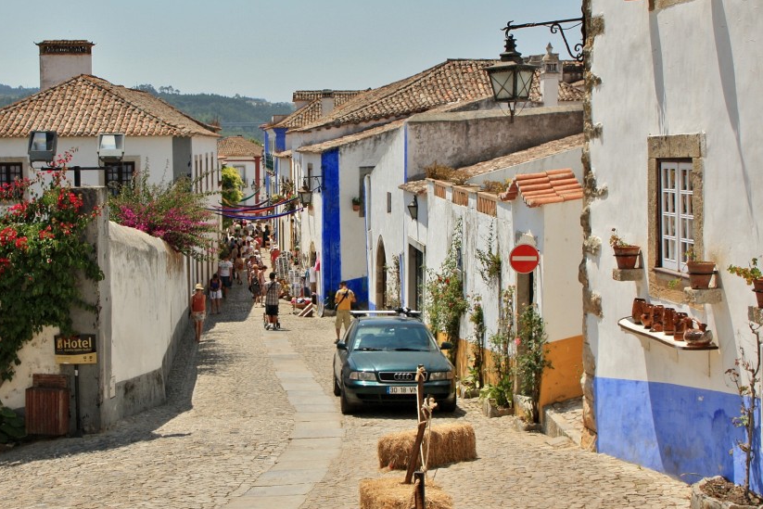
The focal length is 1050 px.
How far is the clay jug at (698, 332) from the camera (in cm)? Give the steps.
Edges: (683, 337), (713, 337)
True size ≈ 24.4 cm
Size in pixels = 713 - 683 = 30 px
Distance from the camera = focal length * true size / size in pixels = 1050 * 24.4 / 30 = 854.0 cm
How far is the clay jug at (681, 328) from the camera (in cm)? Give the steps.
Edges: (683, 312), (682, 341)
True size ≈ 24.8 cm
Size in pixels = sqrt((683 - 682)^2 + (341 - 312)^2) = 29 px
Distance from the camera = focal length * true size / size in pixels = 1050 * 24.8 / 29 = 897.9 cm
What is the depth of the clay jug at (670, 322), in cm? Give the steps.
Edges: (670, 307), (668, 335)
True size ≈ 24.2 cm
Size in pixels = sqrt((670 - 668)^2 + (335 - 307)^2) = 28 px
Distance from the camera = focal length * true size / size in pixels = 1050 * 24.2 / 28 = 907.5 cm
